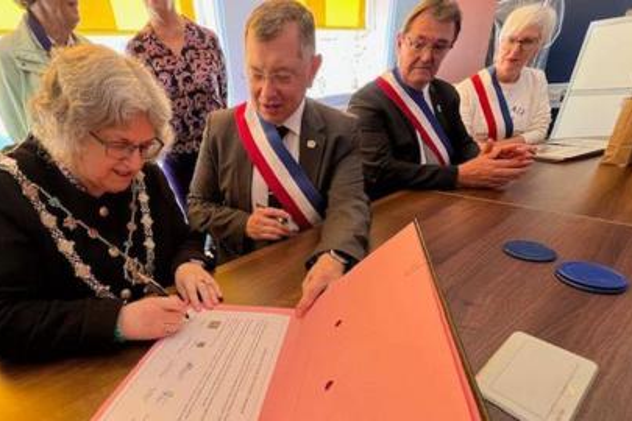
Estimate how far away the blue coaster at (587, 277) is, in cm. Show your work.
Edges: (556, 267), (628, 286)
Physical size ~ 13.8 cm
Size in pixels = sqrt((628 - 556)**2 + (286 - 267)**2) = 74 px
Focal length ~ 370 px
Distance from the camera = focal length * physical size / size in pixels = 370 * 13.8 / 74 = 69.0 cm
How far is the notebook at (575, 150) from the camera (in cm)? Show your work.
Edges: (535, 153), (607, 145)
Physical size ~ 32.8 cm
Size in pixels = sqrt((607 - 535)**2 + (153 - 145)**2) = 72 px
Distance from the camera = focal length * physical size / size in pixels = 370 * 32.8 / 72 = 168.6 cm
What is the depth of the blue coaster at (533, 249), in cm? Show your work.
Edges: (502, 246), (557, 255)
Physical size ~ 12.0 cm
Size in pixels = sqrt((557 - 502)**2 + (255 - 246)**2) = 56 px
Distance from the camera = focal length * physical size / size in pixels = 370 * 12.0 / 56 = 79.3 cm
